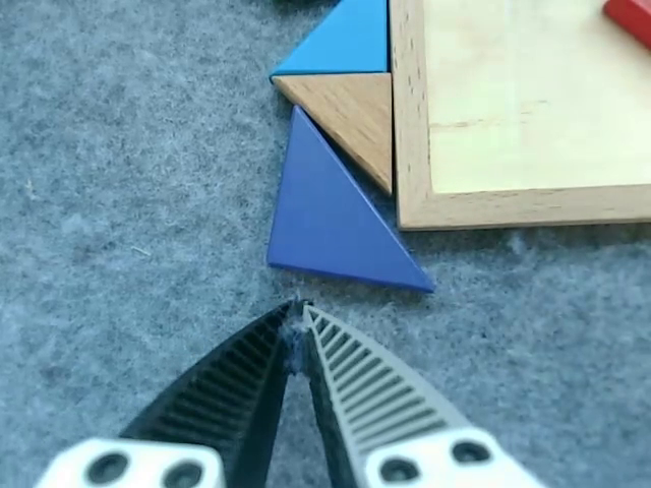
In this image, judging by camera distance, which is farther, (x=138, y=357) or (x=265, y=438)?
(x=138, y=357)

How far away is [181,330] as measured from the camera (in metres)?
0.134

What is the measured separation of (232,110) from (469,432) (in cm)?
10.8

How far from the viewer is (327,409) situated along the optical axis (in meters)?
0.091

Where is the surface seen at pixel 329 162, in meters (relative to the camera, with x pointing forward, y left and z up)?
(0.126, -0.001, 0.023)

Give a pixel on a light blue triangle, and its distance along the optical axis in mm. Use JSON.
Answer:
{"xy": [346, 40], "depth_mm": 129}

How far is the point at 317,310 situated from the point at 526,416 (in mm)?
64

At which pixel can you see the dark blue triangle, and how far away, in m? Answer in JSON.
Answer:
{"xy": [326, 219], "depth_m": 0.124}

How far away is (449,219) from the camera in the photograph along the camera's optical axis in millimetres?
121

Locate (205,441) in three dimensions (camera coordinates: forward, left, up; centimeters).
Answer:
(7.9, 2.1, -3.4)

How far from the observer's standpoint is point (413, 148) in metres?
0.124

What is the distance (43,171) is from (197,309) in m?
0.064

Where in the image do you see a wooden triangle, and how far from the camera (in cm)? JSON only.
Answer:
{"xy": [350, 117], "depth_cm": 12.6}

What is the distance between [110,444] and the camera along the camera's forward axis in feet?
0.237

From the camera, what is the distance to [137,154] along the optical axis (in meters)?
0.139

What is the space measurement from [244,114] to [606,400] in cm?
12.9

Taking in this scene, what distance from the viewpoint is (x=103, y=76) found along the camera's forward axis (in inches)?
5.57

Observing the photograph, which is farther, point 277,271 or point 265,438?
point 277,271

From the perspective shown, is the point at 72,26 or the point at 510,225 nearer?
the point at 510,225

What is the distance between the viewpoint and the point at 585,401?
0.404 feet
